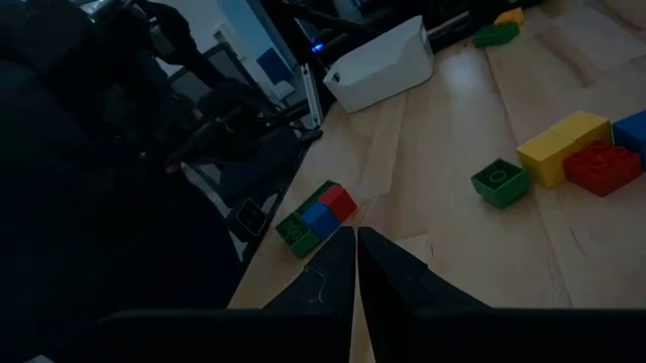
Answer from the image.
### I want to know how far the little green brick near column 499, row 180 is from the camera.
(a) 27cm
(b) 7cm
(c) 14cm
a

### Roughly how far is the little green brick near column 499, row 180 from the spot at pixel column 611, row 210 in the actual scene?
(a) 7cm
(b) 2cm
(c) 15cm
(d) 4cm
a

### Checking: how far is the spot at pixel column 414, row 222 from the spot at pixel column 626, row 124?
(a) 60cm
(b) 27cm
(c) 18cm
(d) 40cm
c

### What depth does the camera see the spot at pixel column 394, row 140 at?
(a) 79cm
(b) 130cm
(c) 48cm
c

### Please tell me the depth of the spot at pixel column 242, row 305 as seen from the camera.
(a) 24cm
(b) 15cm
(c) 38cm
c

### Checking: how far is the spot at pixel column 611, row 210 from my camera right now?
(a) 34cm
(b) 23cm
b

